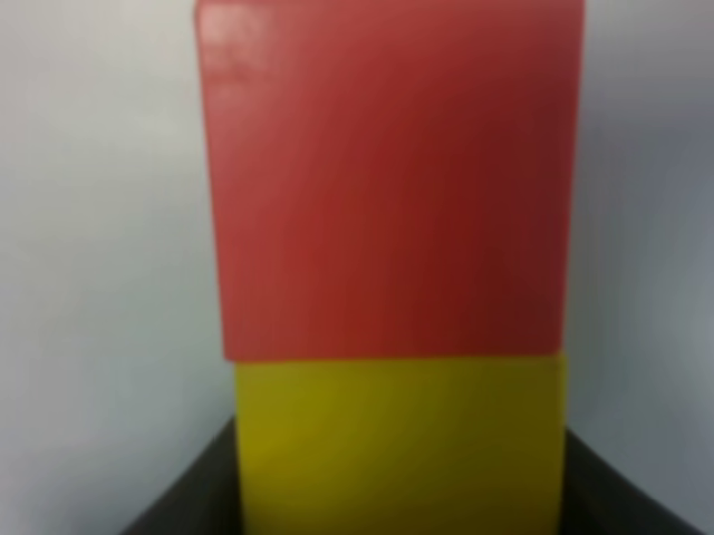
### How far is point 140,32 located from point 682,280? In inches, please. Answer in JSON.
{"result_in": 4.3}

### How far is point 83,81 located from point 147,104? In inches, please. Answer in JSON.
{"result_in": 0.4}

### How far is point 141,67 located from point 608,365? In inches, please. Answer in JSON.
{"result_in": 4.1}

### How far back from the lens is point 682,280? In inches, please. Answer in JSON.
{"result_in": 5.2}

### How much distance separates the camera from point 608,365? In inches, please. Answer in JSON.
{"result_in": 5.4}

